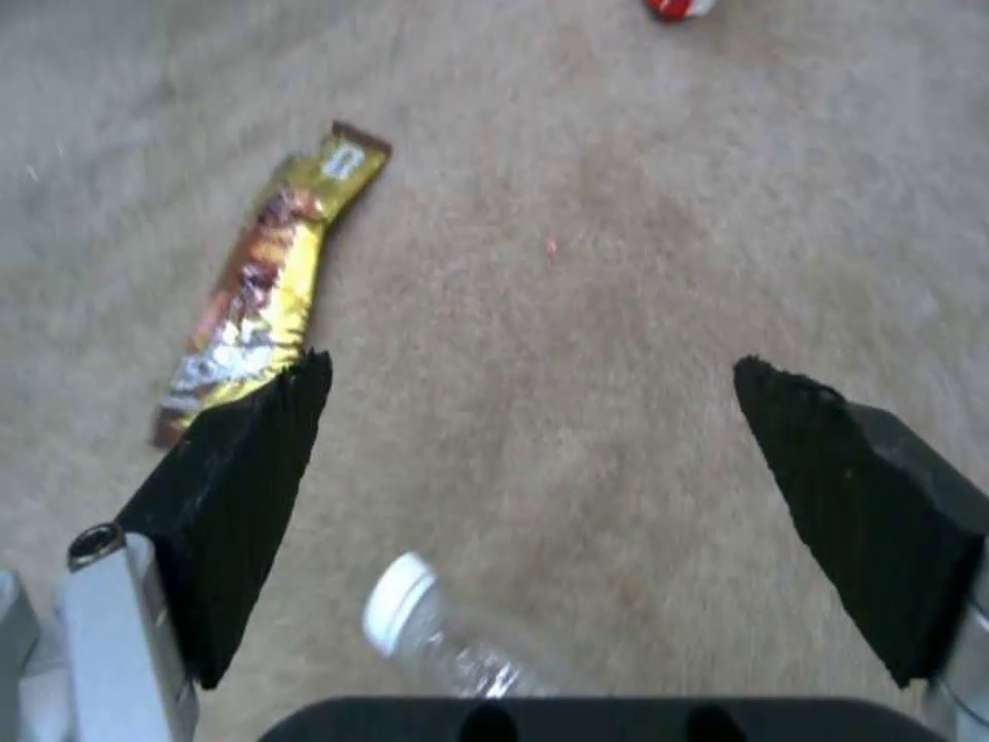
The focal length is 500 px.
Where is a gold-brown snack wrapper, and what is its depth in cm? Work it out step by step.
Location: (269, 289)
Endpoints: (221, 271), (310, 312)
Size in pixels = √((310 − 221)² + (312 − 271)²) = 98 px
Actual size ≈ 6.2 cm
Distance from the camera = focal length × actual size / size in pixels = 500 × 6.2 / 98 = 31.6 cm
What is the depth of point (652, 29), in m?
0.434
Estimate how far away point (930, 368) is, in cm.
29.5
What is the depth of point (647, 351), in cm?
30.0
